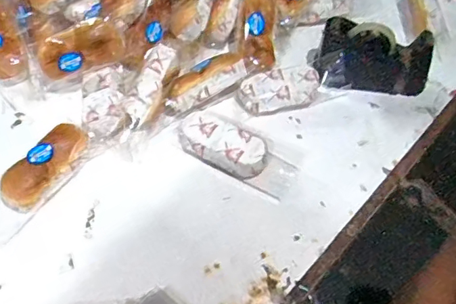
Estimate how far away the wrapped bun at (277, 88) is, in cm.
85.1
